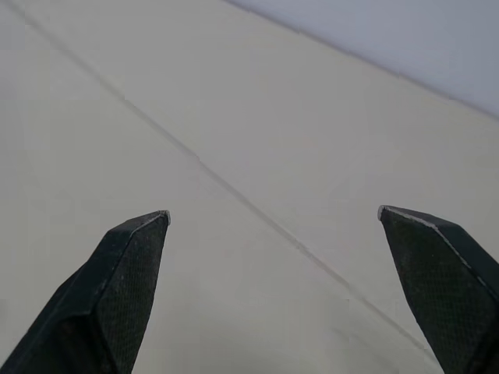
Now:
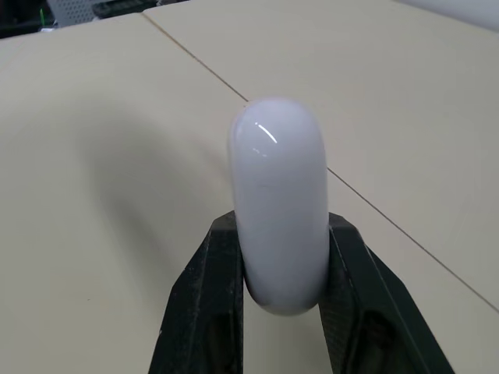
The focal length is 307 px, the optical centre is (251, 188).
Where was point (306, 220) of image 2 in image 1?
out of view
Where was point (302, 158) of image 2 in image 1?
out of view
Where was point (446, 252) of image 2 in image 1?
[215, 162]
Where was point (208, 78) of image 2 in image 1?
[59, 46]
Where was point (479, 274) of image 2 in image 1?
[233, 174]
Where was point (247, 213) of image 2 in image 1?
out of view
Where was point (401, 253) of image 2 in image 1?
[181, 163]
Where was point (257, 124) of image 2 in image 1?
out of view
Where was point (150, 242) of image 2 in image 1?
out of view
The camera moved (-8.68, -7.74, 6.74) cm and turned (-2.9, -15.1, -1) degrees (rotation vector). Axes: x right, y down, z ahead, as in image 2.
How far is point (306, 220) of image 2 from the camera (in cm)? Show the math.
In image 1: out of view, so can't triangulate
Estimated depth ≈ 6.5 cm
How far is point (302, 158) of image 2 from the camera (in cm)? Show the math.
In image 1: out of view, so can't triangulate
Estimated depth ≈ 6.4 cm
